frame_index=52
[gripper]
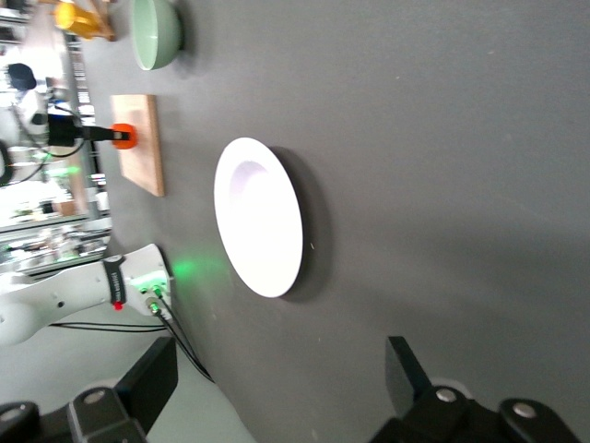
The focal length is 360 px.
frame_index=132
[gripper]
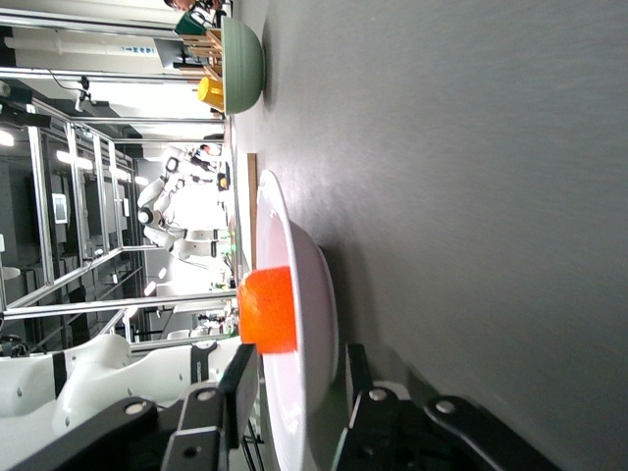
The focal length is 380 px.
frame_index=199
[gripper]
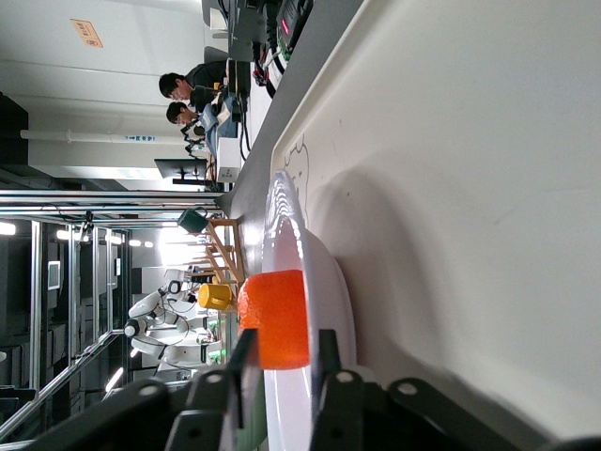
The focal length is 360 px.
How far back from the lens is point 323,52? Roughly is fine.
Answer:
282 mm.
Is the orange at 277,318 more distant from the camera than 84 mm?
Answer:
Yes.
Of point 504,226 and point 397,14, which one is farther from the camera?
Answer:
Point 397,14.
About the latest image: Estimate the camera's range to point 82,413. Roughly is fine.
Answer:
101 mm.
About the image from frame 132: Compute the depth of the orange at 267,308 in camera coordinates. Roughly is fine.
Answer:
213 mm.
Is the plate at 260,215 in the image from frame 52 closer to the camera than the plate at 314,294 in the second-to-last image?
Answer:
No.
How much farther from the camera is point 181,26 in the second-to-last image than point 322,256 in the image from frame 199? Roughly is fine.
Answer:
893 mm.
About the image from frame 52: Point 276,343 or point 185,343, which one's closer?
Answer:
Point 276,343.
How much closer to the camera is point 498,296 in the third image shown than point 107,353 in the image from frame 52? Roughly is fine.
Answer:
826 mm.
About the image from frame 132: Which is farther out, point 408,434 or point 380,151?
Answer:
Point 380,151.
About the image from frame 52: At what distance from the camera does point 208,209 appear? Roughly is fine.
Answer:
681 mm.
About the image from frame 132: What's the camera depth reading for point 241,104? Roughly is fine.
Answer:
538 mm.
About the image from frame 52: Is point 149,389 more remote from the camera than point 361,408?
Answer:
No.
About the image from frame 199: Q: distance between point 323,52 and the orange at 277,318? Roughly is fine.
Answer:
205 mm.
